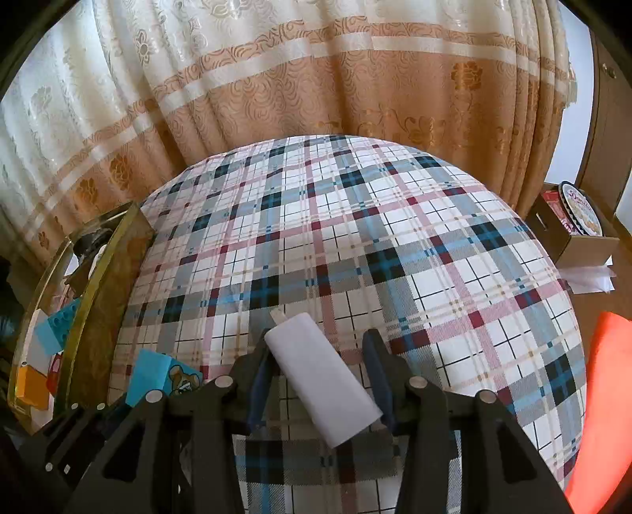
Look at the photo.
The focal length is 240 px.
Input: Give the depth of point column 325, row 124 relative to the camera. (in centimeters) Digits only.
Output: 33.5
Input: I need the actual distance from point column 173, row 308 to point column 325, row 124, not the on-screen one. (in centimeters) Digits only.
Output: 33.6
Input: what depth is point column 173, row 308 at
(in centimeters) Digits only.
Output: 16.9
